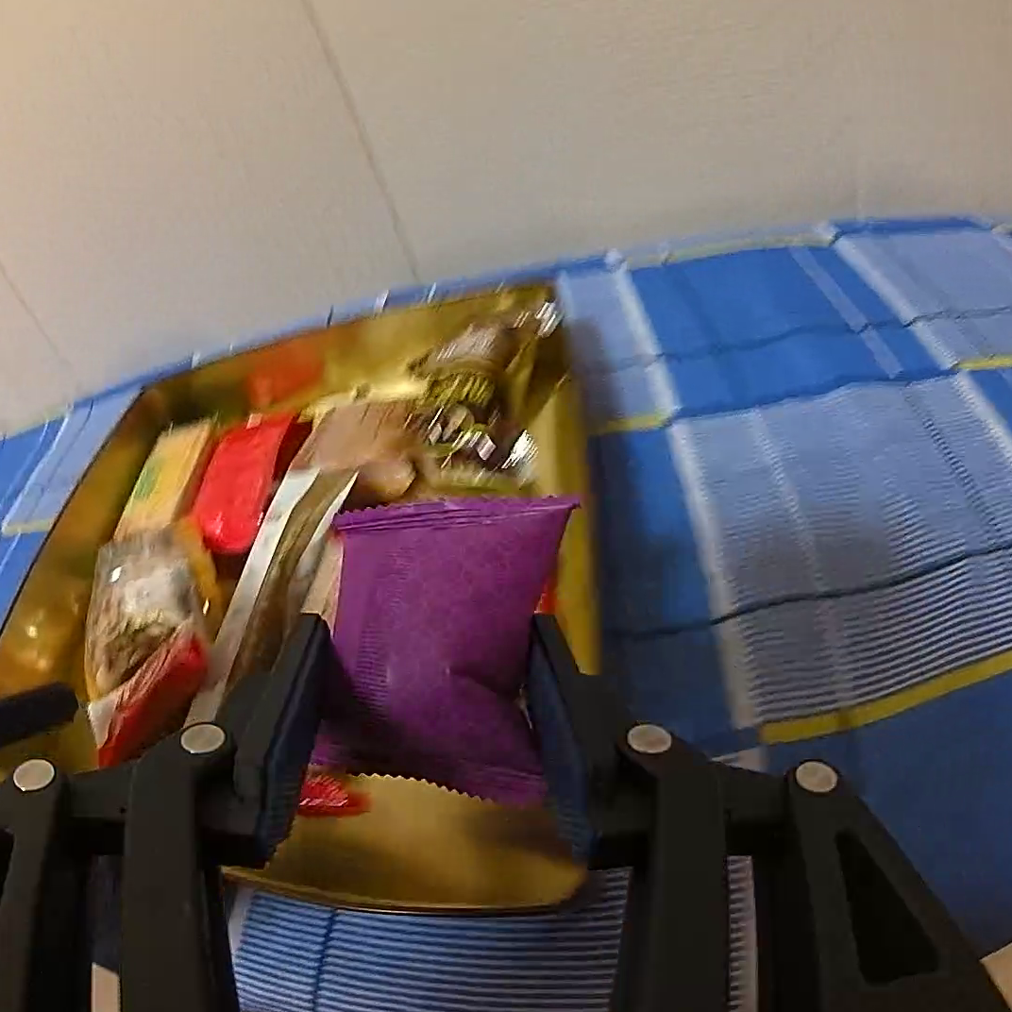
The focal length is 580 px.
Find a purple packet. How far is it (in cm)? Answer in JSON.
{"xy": [445, 624], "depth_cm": 10.3}
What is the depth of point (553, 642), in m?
0.103
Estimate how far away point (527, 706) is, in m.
0.103
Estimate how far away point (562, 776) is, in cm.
7.8
